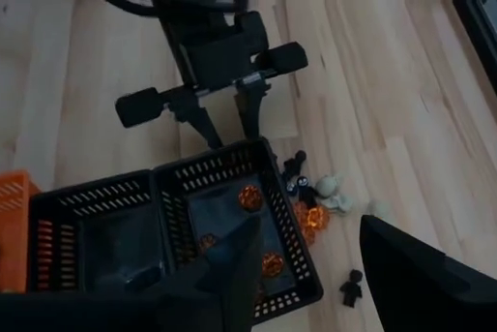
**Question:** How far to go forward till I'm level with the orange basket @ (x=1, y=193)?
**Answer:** 177 millimetres forward.

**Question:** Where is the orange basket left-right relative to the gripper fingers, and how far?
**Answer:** I'd say 277 millimetres left.

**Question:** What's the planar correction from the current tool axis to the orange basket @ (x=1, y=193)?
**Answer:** Shift 277 millimetres left and 64 millimetres down.

